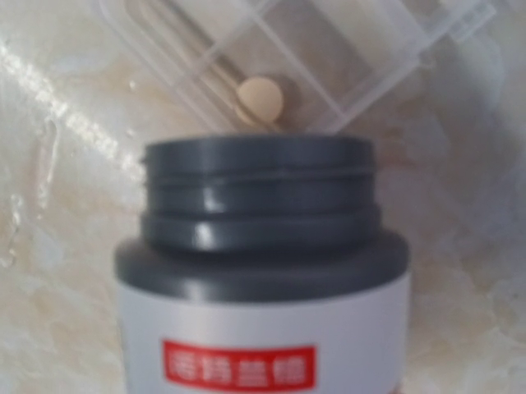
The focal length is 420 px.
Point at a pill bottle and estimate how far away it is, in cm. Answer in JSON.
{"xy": [264, 277], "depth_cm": 5.0}
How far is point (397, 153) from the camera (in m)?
0.11
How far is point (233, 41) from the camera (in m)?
0.10
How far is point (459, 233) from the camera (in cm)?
12.1
